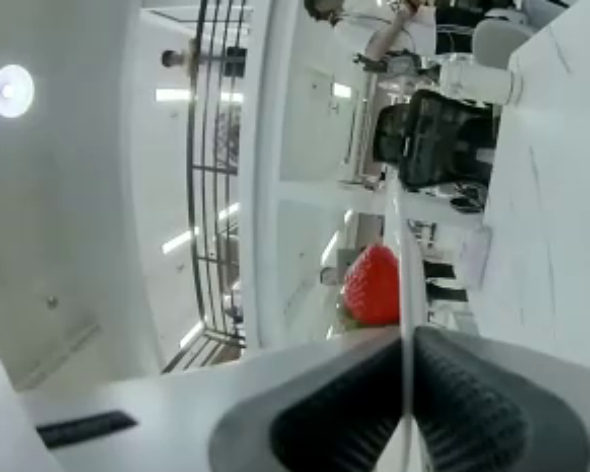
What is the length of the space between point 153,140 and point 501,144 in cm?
620.4

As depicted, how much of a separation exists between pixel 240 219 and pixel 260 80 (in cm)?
162.6

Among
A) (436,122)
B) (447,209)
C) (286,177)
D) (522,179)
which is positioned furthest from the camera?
(286,177)

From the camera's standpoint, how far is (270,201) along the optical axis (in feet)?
12.149

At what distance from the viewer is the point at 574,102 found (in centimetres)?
28.1

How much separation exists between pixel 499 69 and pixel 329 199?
292.4 centimetres

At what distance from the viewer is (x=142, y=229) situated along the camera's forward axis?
20.009ft

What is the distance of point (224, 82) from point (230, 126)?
0.565m

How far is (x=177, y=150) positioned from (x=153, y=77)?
157.9cm

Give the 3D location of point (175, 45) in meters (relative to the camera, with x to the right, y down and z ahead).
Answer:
(-2.439, -3.341, 5.217)

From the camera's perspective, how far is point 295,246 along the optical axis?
4.705 meters

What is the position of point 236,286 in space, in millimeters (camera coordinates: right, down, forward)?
(-889, 759, 4882)

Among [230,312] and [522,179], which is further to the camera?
[230,312]

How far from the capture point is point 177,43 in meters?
5.228

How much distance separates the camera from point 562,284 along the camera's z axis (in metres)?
0.307

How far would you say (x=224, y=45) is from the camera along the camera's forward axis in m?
3.435

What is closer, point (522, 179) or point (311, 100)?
point (522, 179)

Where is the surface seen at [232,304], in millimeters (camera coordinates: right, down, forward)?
(-998, 1076, 5092)

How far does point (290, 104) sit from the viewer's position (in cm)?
338.8

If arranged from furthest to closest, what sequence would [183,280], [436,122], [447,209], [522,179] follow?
[183,280], [447,209], [436,122], [522,179]

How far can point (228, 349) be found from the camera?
5038mm

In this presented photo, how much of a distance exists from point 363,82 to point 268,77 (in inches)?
128.59

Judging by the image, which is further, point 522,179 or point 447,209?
point 447,209
